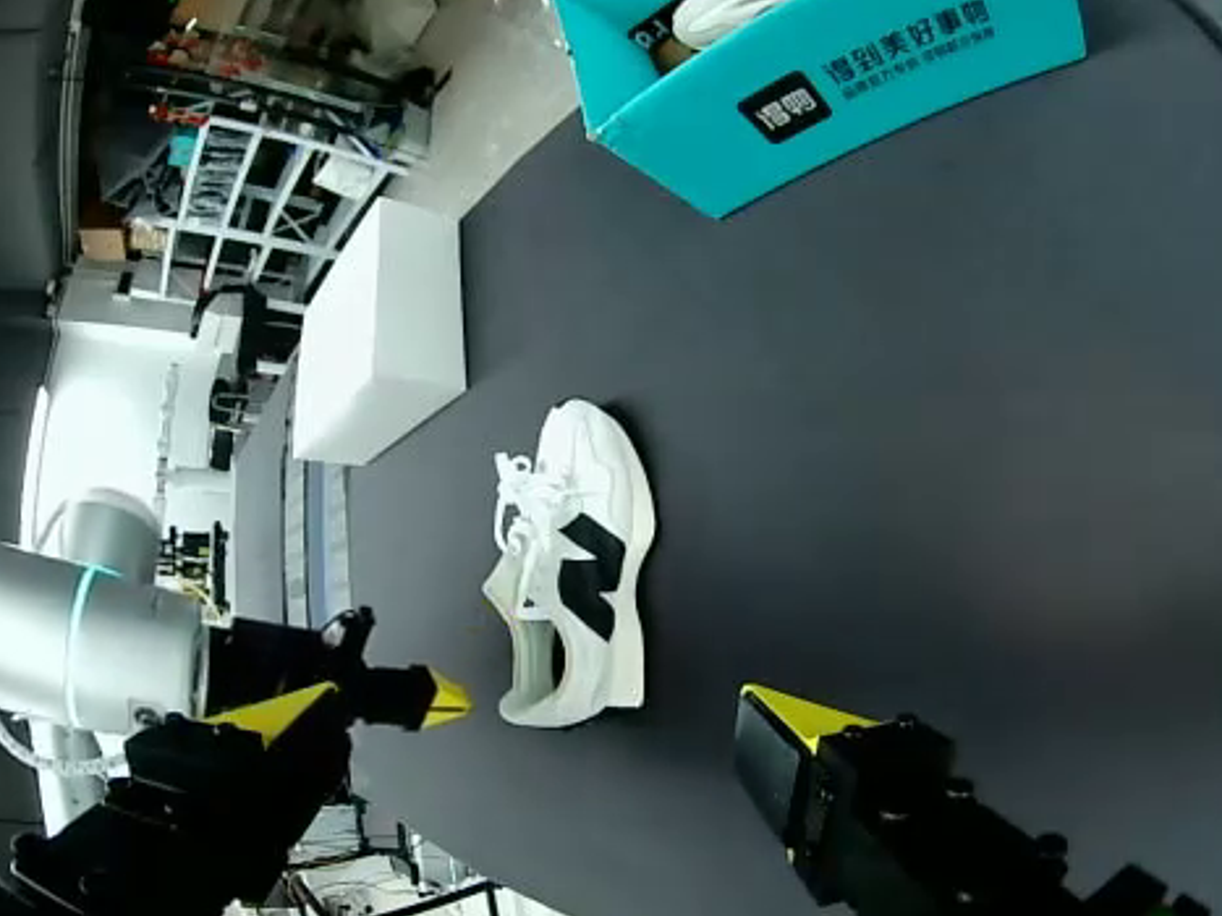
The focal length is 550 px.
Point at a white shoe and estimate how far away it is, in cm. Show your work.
Pixel: (574, 545)
Opposite edges: (556, 725), (580, 401)
Apparent span = √((580 - 556)² + (725 - 401)²) = 325 px
Real span ≈ 28.1 cm
Distance from the camera = focal length · real span / apparent span = 550 · 28.1 / 325 = 47.6 cm
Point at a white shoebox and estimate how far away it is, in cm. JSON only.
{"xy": [383, 362], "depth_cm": 65.0}
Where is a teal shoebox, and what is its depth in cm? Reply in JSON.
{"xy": [783, 92], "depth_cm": 27.5}
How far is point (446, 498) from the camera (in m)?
0.76
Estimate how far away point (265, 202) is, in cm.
371.4
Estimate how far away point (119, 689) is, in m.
0.22
